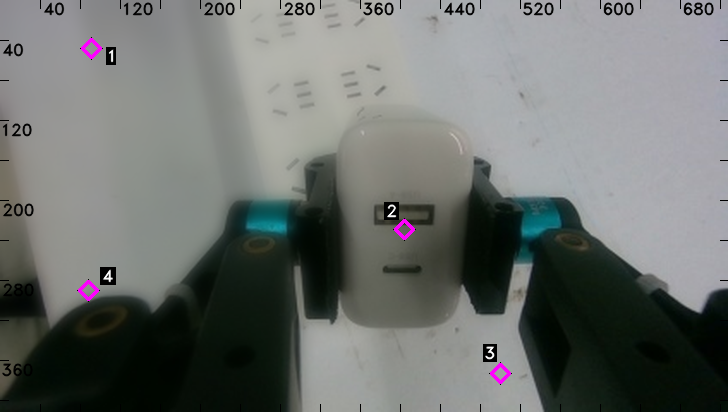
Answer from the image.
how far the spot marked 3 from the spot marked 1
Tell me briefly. Approximately 30.1 centimeters.
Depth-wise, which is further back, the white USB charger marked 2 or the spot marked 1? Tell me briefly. The spot marked 1 is farther.
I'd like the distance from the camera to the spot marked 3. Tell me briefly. 20.5 centimeters, roughly.
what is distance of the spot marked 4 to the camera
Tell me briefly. I'd estimate 19.5 centimeters.
